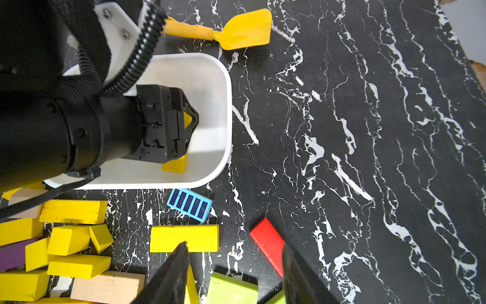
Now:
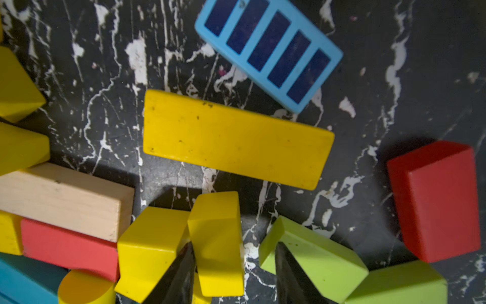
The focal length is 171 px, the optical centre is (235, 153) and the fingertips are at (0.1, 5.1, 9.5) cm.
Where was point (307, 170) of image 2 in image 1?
[211, 242]
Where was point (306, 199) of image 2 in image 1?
[223, 259]
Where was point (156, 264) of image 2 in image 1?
out of view
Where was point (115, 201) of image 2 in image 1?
[136, 279]
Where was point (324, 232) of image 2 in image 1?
[238, 276]
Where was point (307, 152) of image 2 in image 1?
[209, 235]
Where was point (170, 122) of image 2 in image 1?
[160, 237]
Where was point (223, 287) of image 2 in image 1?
out of view
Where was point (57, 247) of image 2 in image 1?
out of view
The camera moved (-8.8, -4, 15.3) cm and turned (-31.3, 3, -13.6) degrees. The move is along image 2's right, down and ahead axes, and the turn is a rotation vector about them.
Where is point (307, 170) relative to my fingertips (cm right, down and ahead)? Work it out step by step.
In image 1: (211, 242)
Lens distortion: small
Corrected for the turn = (211, 242) rotated by (31.3, -3, 13.6) degrees = (197, 135)
Parallax in x = 197 - 307 = -110 px
Pixels from centre = 197 - 235 = -38 px
Depth = (focal length * move right - pixels from centre * move ahead) / parallax = (171 * (-8.8) - (-38) * 15.3) / (-110) = (-1504.8 - (-581.4)) / (-110) = -923.4 / (-110) = 8.4 cm
Right of the camera = (x - centre x) * depth / focal length = (307 - 235) * 8.4 / 171 = 3.5 cm
Down from the camera = (y - centre y) * depth / focal length = (170 - 153) * 8.4 / 171 = 0.8 cm
Offset = (right, down, depth) - fingertips = (3.5, 0.8, 8.4) - (0.1, 5.1, 9.5) = (3.4, -4.3, -1.1) cm
Between the fingers? no
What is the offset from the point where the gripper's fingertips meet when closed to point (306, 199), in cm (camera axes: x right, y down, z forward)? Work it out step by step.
In image 1: (223, 259)
Lens distortion: small
Corrected for the turn = (223, 259) rotated by (31.3, -3, 13.6) degrees = (205, 150)
Parallax in x = 205 - 306 = -101 px
Pixels from centre = 205 - 235 = -30 px
Depth = (focal length * move right - pixels from centre * move ahead) / parallax = (171 * (-8.8) - (-30) * 15.3) / (-101) = (-1504.8 - (-459)) / (-101) = -1045.8 / (-101) = 10.4 cm
Right of the camera ≈ 4.3 cm
Down from the camera ≈ 2.6 cm
Offset = (right, down, depth) - fingertips = (4.3, 2.6, 10.4) - (0.1, 5.1, 9.5) = (4.2, -2.5, 0.9) cm
Between the fingers? no
